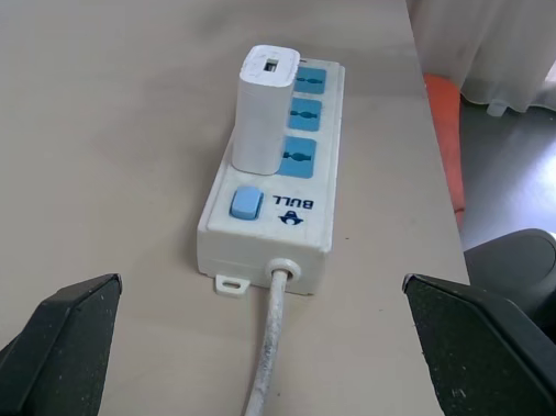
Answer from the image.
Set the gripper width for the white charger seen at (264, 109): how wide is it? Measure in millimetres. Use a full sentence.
For the white charger seen at (264, 109), the width is 22 millimetres.

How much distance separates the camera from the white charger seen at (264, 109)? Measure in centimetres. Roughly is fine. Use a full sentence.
Along the camera's viewing axis, the white charger seen at (264, 109) is 18 centimetres out.

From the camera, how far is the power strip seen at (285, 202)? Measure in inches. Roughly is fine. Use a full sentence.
In this image, the depth of the power strip seen at (285, 202) is roughly 8 inches.

